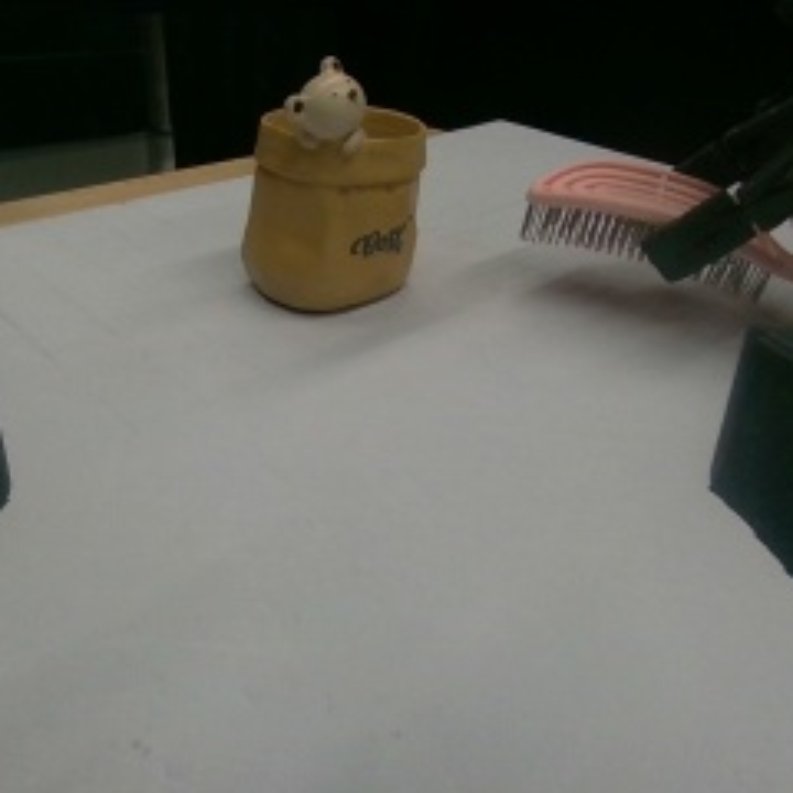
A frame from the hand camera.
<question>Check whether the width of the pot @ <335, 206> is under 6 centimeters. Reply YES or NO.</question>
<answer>NO.</answer>
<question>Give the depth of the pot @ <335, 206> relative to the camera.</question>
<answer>~305 millimeters.</answer>
